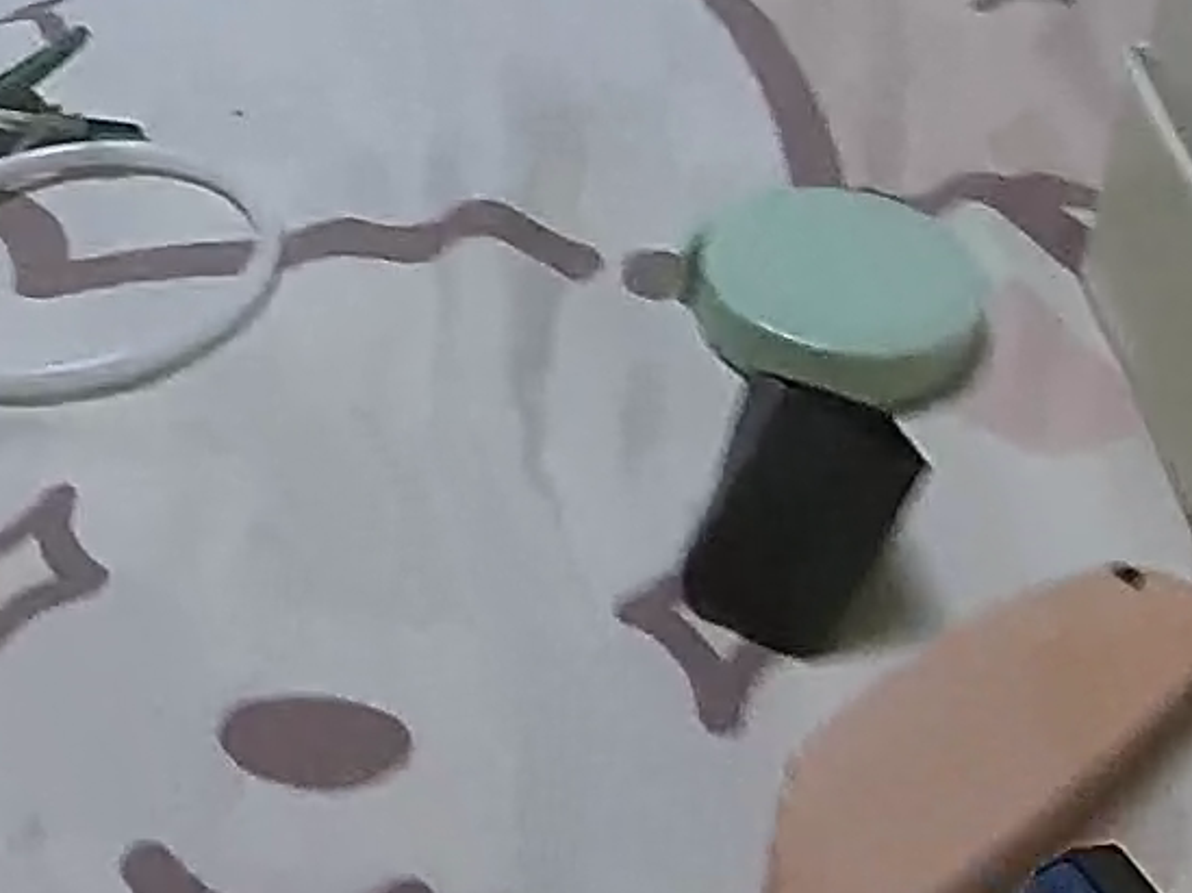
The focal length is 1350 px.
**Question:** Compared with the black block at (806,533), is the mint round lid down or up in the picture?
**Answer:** up

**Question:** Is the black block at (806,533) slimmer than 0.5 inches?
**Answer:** no

